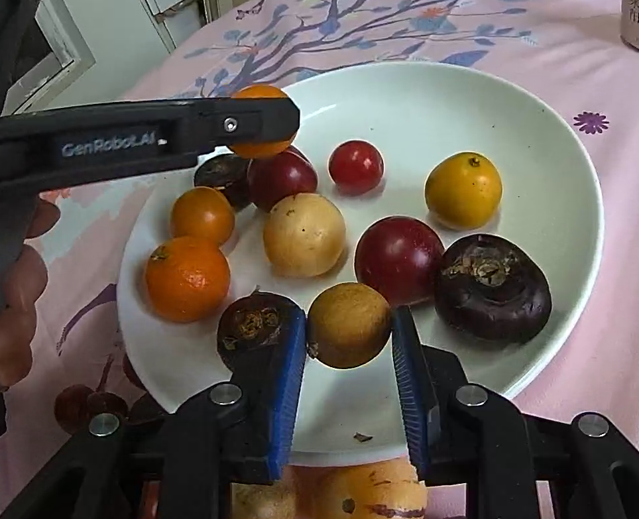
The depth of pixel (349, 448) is 12.6 centimetres.
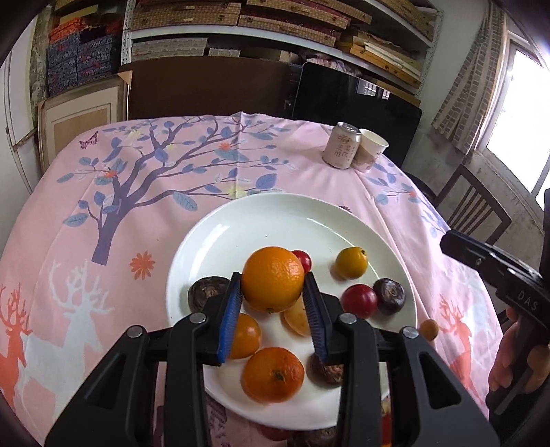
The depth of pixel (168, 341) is 6.7 centimetres.
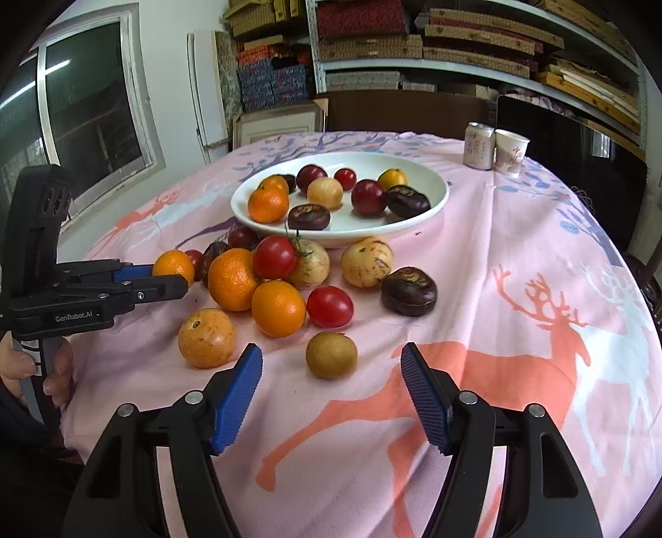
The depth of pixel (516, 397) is 10.8 centimetres.
